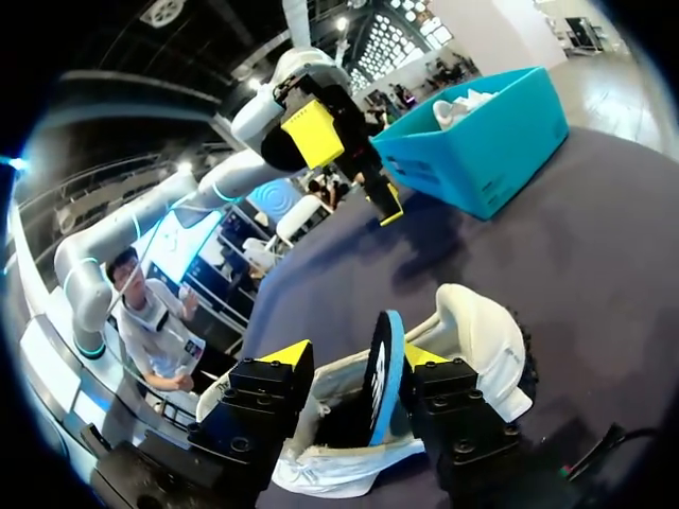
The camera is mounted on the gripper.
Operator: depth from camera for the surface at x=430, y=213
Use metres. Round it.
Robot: 0.38 metres
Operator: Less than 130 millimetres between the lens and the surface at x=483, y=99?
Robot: No
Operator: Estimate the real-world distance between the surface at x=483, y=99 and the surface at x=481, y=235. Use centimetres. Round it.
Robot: 30 centimetres
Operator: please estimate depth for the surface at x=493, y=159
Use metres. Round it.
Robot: 0.22 metres
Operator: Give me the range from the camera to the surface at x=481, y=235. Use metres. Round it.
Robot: 0.26 metres
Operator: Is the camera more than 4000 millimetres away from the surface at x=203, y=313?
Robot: No
